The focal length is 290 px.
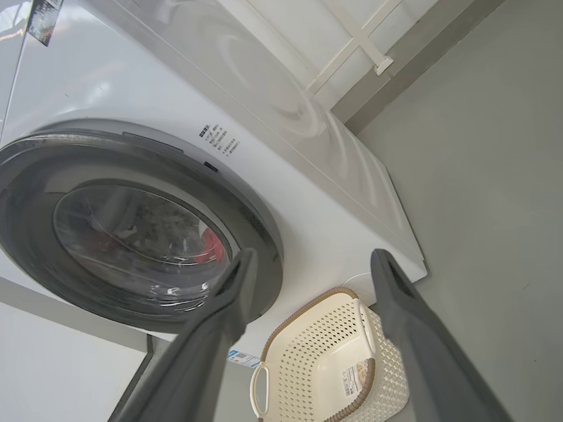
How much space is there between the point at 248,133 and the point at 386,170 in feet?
1.90

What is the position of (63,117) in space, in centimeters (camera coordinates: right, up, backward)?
(-27.2, 11.7, -37.2)

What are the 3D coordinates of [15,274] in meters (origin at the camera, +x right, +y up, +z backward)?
(-0.485, -0.116, -0.546)

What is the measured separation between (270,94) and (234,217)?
241 millimetres

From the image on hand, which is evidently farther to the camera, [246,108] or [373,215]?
[373,215]

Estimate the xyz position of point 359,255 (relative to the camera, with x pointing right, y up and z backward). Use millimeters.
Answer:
(139, -80, -504)

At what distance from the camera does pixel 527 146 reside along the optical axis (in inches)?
20.25

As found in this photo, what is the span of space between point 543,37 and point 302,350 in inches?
36.06

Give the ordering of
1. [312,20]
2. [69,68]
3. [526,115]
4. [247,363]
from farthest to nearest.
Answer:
[312,20] → [247,363] → [526,115] → [69,68]

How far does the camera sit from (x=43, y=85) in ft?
1.16

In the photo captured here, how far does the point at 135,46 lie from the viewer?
0.32 meters

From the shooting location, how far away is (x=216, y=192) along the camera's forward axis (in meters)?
0.38

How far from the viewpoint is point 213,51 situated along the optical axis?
0.44 metres

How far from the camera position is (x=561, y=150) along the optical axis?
1.497ft

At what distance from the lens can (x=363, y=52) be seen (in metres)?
1.10

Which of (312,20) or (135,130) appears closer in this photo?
(135,130)

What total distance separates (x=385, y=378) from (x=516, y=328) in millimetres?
206

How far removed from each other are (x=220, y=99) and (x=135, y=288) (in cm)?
44.3

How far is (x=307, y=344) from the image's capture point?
64.6 cm

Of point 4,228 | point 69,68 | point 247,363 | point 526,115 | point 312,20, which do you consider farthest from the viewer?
point 312,20

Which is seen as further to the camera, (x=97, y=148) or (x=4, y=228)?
(x=4, y=228)

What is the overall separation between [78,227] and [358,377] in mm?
598

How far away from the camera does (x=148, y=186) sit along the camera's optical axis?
1.312ft
